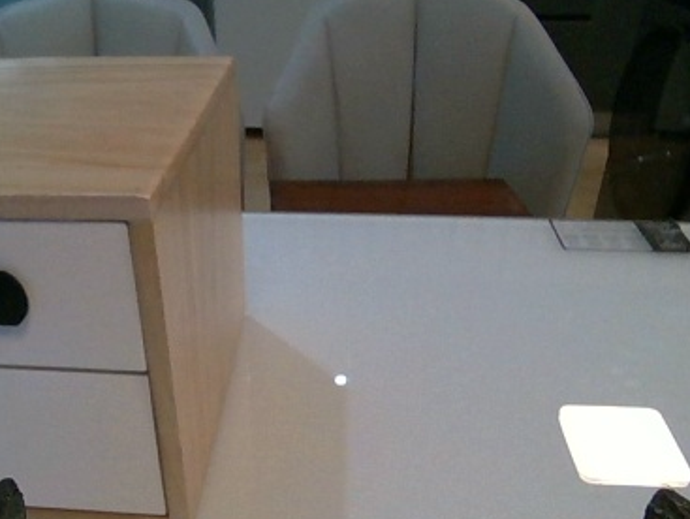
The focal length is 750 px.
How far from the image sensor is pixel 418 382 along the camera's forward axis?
0.592 m

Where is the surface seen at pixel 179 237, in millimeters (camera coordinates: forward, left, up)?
(372, 83, 11)

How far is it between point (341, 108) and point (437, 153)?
0.573ft

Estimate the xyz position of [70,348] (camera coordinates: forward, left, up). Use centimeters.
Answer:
(35.3, 13.4, -4.3)

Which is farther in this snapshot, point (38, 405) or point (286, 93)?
point (286, 93)

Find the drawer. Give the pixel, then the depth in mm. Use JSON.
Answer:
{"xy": [76, 320], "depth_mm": 346}

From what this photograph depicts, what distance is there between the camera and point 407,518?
0.459m

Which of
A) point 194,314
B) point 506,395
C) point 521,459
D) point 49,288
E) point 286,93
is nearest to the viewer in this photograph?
point 49,288

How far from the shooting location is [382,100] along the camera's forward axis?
4.065 feet

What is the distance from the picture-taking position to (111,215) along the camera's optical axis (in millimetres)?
323

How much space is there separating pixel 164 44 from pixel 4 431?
963mm

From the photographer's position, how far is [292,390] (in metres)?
0.573

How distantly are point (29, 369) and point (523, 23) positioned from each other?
106.4cm

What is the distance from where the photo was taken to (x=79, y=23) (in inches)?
49.54

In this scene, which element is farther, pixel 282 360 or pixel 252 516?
pixel 282 360

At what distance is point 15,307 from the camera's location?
33.9 centimetres

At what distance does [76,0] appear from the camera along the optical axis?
4.136 ft

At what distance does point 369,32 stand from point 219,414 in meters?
0.850
